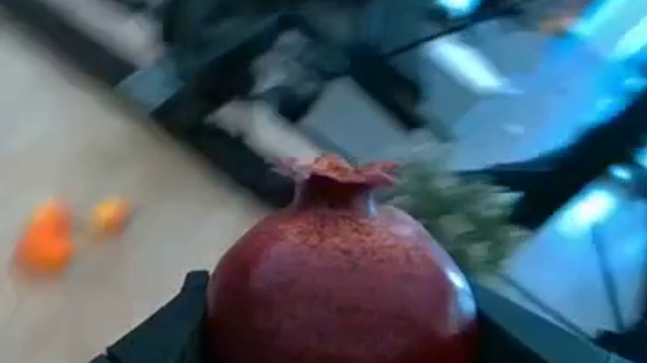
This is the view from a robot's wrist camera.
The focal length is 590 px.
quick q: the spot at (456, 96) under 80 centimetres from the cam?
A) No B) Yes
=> A
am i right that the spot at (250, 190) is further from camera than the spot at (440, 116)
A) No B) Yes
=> A
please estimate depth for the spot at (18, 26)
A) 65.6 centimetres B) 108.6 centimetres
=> A
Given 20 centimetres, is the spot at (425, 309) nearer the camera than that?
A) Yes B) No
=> A
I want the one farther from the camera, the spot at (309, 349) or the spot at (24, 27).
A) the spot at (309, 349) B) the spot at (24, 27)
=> B
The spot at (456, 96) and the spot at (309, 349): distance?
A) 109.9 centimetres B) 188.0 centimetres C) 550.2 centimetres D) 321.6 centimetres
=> A
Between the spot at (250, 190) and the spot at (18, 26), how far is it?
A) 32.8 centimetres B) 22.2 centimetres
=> A
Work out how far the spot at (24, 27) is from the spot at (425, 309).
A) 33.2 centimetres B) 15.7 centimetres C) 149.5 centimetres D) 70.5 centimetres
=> D
